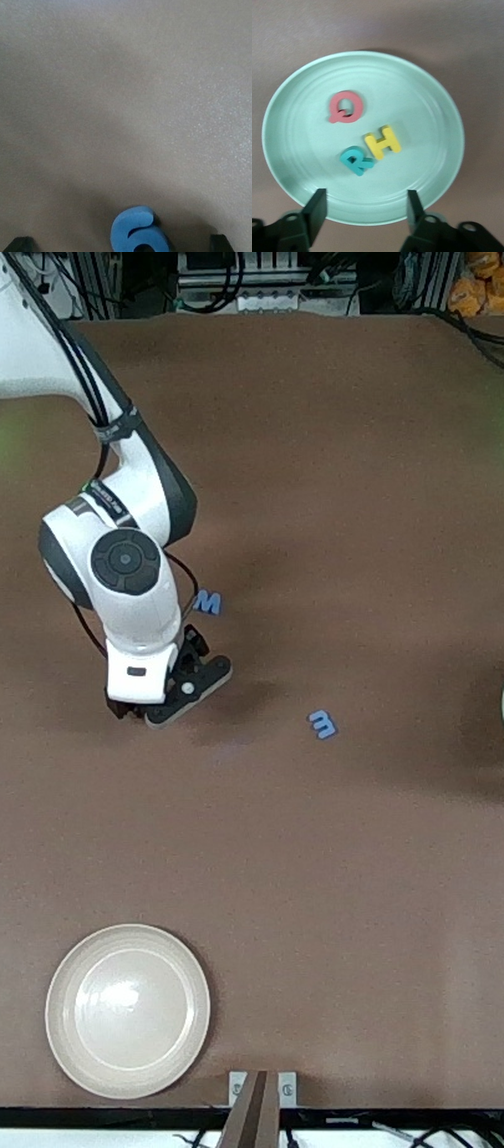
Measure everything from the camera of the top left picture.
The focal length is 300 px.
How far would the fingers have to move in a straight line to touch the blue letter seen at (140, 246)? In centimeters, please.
2.3 centimetres
